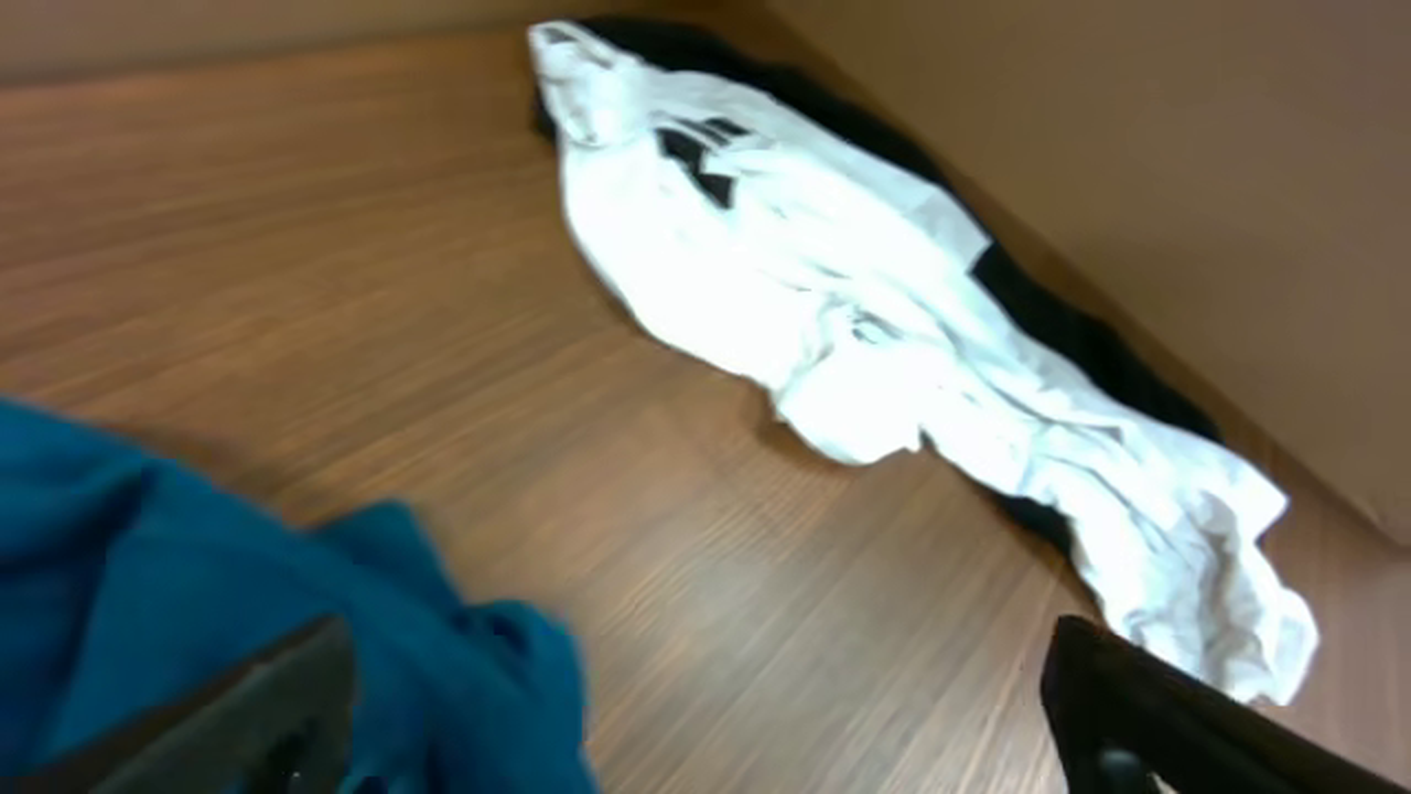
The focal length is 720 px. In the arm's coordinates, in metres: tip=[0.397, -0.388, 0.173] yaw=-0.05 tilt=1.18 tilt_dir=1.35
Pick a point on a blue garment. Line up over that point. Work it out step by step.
Blue garment: pixel (164, 548)
Where the gripper would land: below the picture
Error right in the picture ≈ -0.100 m
Error up in the picture ≈ 0.050 m
Picture right, in the arm's axes = (cos(yaw), sin(yaw)) = (cos(-0.05), sin(-0.05)) = (0.999, -0.050)
Picture up, in the arm's axes = (-sin(yaw), cos(yaw)) = (0.050, 0.999)
Move = error right * picture right + error up * picture up = -0.100 * (0.999, -0.050) + 0.050 * (0.050, 0.999) = (-0.097, 0.055) m
Goal = tip + move = (0.397, -0.388) + (-0.097, 0.055) = (0.300, -0.333) m
Distance to move = sqrt((-0.097)^2 + 0.055^2) = 0.112 m
Already lined up (within 0.02 m)? 0.112 >= 0.02, so no
